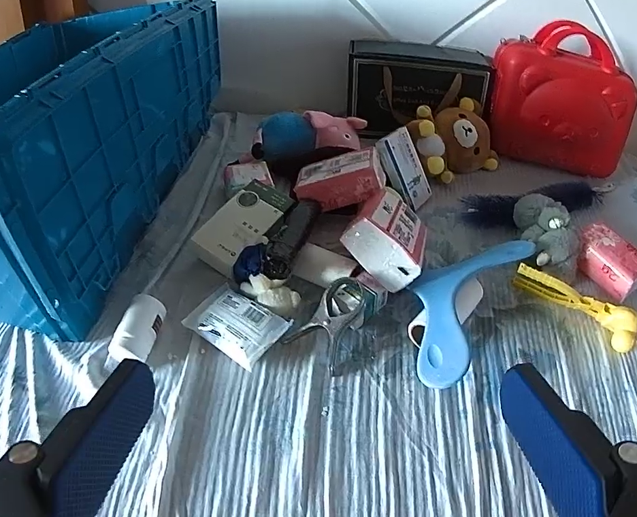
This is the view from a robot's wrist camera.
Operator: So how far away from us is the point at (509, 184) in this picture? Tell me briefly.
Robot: Estimated at 70.7 cm.
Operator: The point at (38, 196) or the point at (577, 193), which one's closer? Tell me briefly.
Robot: The point at (38, 196) is closer to the camera.
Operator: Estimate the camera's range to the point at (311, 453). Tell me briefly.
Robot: Maybe 37.5 cm.
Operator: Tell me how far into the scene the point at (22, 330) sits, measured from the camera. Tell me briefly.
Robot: Close to 46.5 cm.
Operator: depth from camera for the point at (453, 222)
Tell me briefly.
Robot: 62.8 cm or so.
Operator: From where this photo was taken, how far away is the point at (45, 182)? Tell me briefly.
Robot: I'd say 30.6 cm.
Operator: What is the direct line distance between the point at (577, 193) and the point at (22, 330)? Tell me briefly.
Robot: Just about 93.3 cm.
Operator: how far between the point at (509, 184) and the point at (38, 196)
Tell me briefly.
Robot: ~72.5 cm
